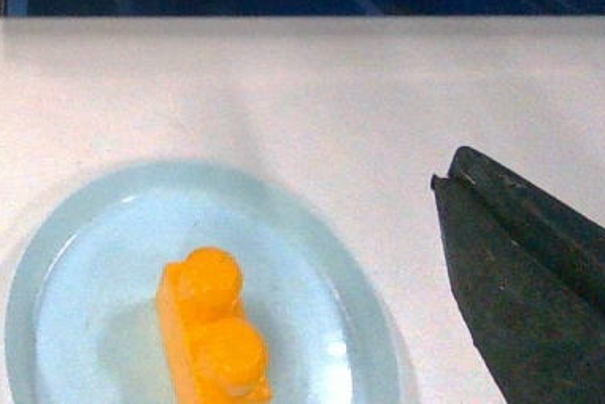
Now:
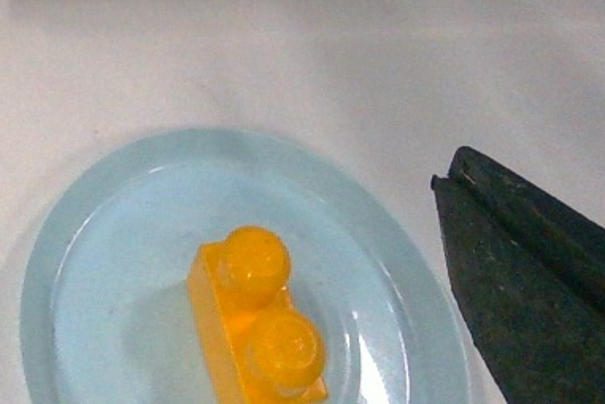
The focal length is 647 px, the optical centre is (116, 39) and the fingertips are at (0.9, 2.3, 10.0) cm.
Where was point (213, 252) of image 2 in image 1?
[176, 270]
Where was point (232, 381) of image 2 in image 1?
[189, 383]
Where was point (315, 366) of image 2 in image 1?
[260, 370]
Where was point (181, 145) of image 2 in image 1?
[155, 176]
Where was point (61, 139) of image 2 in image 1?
[47, 168]
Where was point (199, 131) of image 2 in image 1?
[172, 163]
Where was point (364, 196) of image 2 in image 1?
[317, 223]
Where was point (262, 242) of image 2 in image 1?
[217, 261]
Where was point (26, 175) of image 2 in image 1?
[14, 201]
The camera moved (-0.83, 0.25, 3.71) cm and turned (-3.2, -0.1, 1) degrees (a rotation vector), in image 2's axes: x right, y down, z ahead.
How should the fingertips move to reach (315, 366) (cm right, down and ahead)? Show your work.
In image 1: (260, 370)
Lens distortion: small
Corrected for the turn = (260, 370) rotated by (3.2, 0.1, -1) degrees = (263, 323)
Disparity in x = 263 - 315 = -52 px
Pixels from centre = 263 - 116 = 147 px
Depth = (focal length · move right - pixels from centre · move ahead) / disparity = (647 · (-0.83) - 147 · 3.71) / (-52) = (-537.01 - 545.37) / (-52) = -1082.38 / (-52) = 20.8 cm
Right of the camera = (x - centre x) · depth / focal length = (315 - 116) · 20.8 / 647 = 6.4 cm
Down from the camera = (y - centre y) · depth / focal length = (366 - 39) · 20.8 / 647 = 10.5 cm
From the fingertips = (right, down, depth) - fingertips = (6.4, 10.5, 20.8) - (0.9, 2.3, 10.0) = (5.5, 8.2, 10.8) cm
Is that point where the fingertips would close? no
